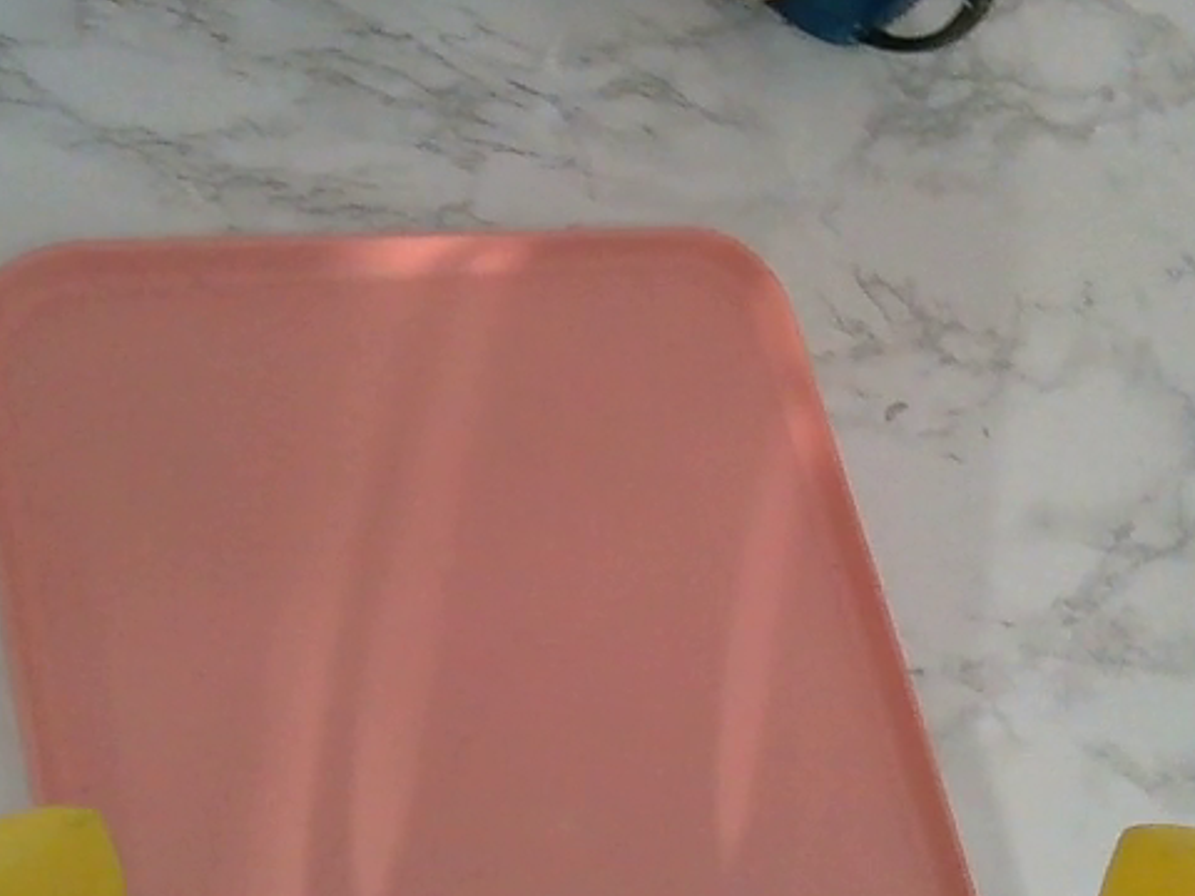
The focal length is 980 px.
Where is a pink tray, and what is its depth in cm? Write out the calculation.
Position in the image: (451, 643)
Edge pixels: (43, 798), (896, 643)
Span in the image = √((896 − 43)² + (798 − 643)²) = 867 px
Physical span ≈ 27.0 cm
Depth = focal length × physical span / span in the image = 980 × 27.0 / 867 = 30.5 cm
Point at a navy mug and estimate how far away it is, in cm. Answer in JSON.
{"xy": [845, 8], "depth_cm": 40.9}
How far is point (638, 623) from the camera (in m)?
0.320
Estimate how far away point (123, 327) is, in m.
0.274
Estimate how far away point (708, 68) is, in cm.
40.0
